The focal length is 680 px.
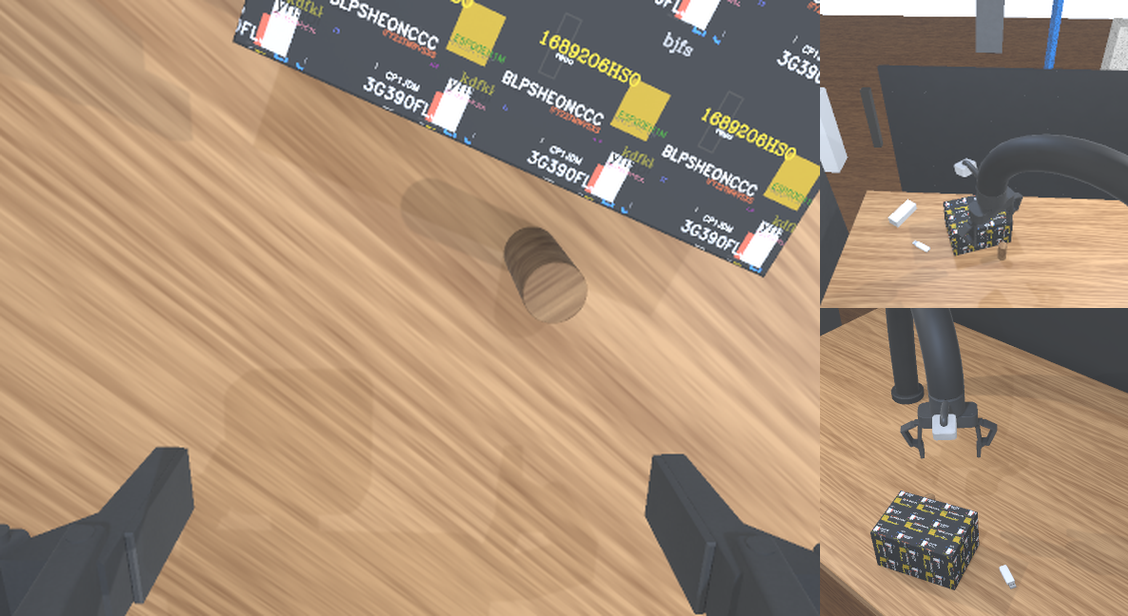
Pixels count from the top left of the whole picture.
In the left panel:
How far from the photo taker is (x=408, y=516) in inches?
13.96

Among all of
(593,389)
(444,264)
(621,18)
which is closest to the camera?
(621,18)

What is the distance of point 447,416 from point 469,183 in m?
0.114

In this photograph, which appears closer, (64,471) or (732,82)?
(732,82)

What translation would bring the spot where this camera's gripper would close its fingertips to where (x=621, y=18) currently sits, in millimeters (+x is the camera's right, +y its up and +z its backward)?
(55, 117, -27)

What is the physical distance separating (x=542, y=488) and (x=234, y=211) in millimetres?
204

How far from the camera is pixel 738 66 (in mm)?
185

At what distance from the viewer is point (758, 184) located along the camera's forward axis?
0.196m

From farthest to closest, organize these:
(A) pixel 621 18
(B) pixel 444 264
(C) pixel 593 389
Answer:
(C) pixel 593 389, (B) pixel 444 264, (A) pixel 621 18

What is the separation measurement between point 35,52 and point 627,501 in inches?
13.48

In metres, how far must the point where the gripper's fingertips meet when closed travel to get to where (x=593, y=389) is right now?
0.195

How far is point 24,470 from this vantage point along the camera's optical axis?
0.346m

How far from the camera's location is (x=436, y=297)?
31.3 cm

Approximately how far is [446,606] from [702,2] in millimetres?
319

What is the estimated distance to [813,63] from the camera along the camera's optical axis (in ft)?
0.606

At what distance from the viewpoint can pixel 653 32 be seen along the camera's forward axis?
0.182m

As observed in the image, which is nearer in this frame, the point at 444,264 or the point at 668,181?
the point at 668,181

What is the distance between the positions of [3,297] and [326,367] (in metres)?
0.151

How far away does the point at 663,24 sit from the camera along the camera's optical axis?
0.182 m

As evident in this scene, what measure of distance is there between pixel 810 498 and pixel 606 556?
0.109 m

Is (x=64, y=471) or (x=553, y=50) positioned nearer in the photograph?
(x=553, y=50)

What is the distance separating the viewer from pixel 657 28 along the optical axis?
0.182 m

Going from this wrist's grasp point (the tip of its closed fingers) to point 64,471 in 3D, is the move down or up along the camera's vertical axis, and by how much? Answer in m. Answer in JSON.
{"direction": "down", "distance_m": 0.044}

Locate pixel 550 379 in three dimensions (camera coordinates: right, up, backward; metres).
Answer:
(0.068, -0.034, -0.327)

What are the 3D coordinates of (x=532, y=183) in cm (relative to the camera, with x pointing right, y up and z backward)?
(5.3, 5.4, -29.5)

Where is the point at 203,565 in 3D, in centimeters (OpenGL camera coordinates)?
(-11.1, -13.9, -36.6)
